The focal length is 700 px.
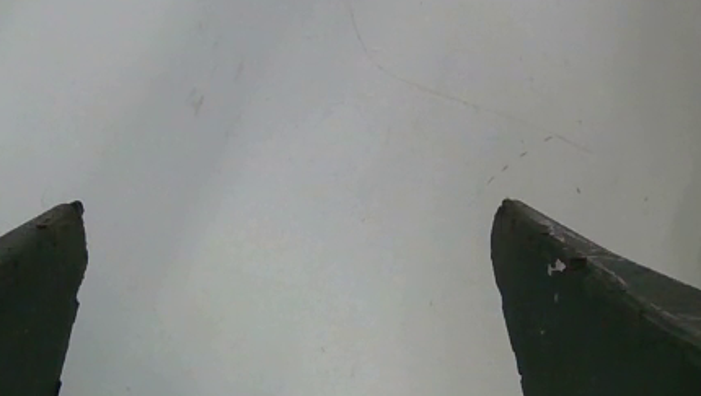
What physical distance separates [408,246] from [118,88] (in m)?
0.181

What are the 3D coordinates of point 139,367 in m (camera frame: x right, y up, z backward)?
(-0.107, -0.085, -0.353)

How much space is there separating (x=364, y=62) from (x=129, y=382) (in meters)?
0.214

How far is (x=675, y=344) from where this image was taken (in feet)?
0.274

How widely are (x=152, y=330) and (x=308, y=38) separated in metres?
0.182

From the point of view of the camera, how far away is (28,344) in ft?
0.380

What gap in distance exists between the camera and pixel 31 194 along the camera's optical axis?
1.155ft

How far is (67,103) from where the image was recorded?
362mm

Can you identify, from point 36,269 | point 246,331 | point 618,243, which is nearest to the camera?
point 36,269

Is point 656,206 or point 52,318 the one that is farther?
point 656,206

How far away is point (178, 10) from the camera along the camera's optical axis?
38.3 cm

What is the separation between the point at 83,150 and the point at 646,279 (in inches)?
12.48

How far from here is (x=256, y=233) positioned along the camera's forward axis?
376 millimetres

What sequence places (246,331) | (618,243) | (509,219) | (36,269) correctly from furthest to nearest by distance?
(618,243) → (246,331) → (509,219) → (36,269)

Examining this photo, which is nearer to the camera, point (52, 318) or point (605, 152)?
point (52, 318)

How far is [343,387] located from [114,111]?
7.45 inches

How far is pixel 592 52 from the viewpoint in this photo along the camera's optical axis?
440 mm

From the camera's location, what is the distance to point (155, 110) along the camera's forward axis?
1.223 ft

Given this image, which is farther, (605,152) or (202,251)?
(605,152)

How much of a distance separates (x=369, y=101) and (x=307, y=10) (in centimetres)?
6.5

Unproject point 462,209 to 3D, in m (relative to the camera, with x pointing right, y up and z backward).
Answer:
(0.062, -0.006, -0.405)

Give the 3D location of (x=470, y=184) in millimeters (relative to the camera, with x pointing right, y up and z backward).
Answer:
(67, 8, -408)

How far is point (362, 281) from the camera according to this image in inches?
15.19
